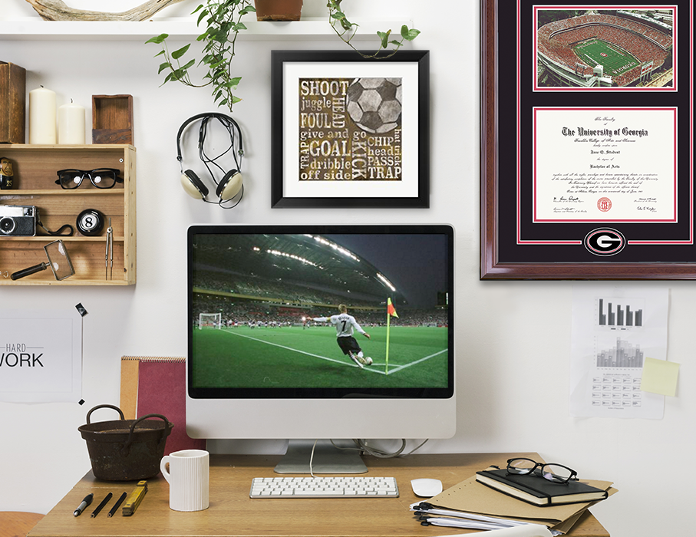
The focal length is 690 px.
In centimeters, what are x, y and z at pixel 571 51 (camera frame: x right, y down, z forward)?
(60, -58, 189)

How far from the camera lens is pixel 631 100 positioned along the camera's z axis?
6.18ft

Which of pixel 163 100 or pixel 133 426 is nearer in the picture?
pixel 133 426

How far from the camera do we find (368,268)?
1.66 metres

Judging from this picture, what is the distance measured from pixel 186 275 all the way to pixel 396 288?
0.52 meters

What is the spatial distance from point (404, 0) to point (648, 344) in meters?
1.14

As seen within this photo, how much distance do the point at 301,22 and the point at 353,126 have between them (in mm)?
298

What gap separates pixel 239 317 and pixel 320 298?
201mm

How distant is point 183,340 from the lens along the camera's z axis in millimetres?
1872

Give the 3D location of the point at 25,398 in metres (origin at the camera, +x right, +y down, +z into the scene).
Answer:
(-0.88, 0.35, 1.86)

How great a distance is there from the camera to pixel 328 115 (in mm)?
1860

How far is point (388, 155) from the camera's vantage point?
6.11 ft

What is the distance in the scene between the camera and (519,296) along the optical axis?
191 centimetres

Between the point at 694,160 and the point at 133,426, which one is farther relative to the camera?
the point at 694,160

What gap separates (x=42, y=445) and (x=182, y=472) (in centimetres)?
66

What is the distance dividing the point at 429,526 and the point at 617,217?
39.3 inches

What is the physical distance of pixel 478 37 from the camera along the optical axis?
189cm

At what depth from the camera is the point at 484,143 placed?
188 cm

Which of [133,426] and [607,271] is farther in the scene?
[607,271]

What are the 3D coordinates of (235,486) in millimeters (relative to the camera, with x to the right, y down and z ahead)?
(-259, 502, 1585)

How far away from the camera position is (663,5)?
189cm
